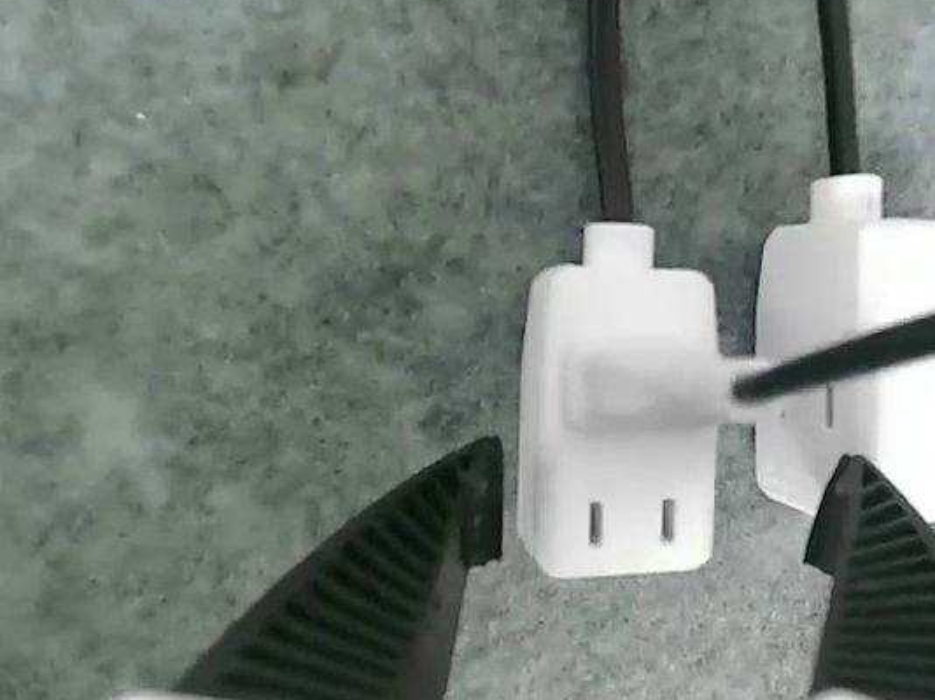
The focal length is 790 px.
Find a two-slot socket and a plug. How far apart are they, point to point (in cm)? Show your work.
Two-slot socket: pixel (667, 504), depth ≈ 13.2 cm
Plug: pixel (617, 461), depth ≈ 12.8 cm
Gap across the image ≈ 1.2 cm
Depth gap = 13.2 - 12.8 = 0.4 cm
Total distance = sqrt(gap across the image^2 + depth gap^2) = sqrt(1.2^2 + 0.4^2) = 1.3 cm
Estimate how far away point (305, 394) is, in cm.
13.6
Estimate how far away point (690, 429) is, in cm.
13.0
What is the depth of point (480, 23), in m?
0.133
